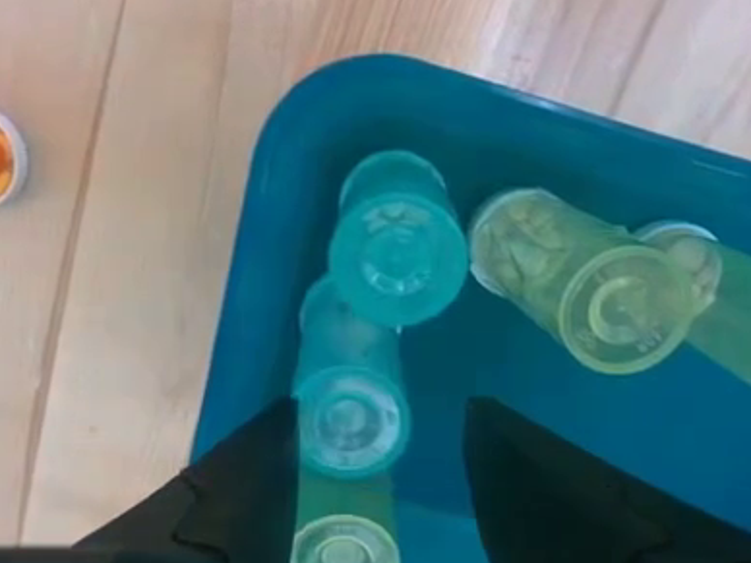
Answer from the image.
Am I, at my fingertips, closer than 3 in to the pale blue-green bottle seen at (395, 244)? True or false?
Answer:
true
